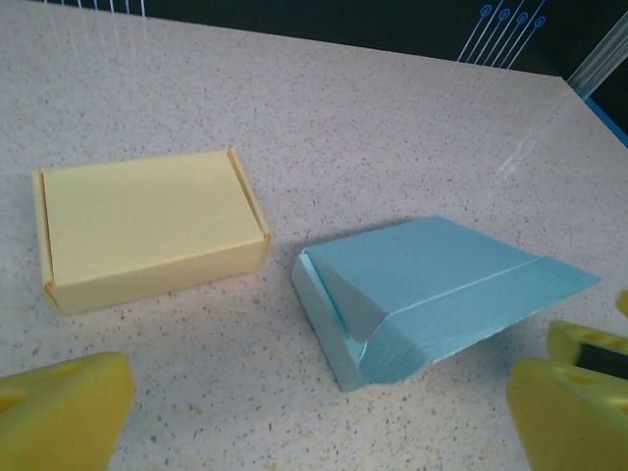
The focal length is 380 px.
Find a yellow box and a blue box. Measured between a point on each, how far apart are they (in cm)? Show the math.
Yellow box: pixel (147, 226), depth ≈ 27.3 cm
Blue box: pixel (432, 289), depth ≈ 24.0 cm
Gap in the image plane ≈ 19.8 cm
Depth gap = 27.3 - 24.0 = 3.3 cm
Straight-line distance = √(gap in the image plane² + depth gap²) = √(19.8² + 3.3²) = 20.1 cm
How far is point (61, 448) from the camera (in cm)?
7.1
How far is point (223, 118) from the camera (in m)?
0.42
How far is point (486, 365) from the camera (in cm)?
32.4
